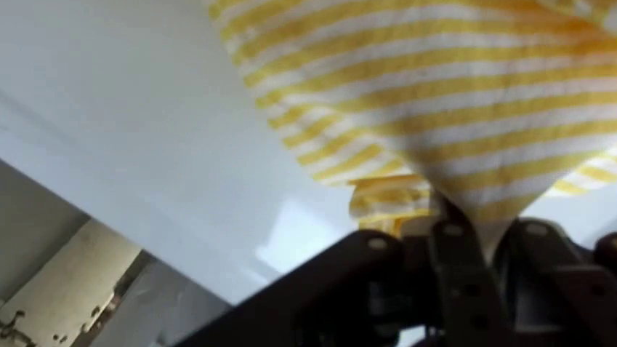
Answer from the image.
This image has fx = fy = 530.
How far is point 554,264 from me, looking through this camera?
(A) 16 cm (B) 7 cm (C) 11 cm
C
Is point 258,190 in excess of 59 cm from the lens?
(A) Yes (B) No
B
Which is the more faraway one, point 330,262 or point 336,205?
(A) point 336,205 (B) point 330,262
A
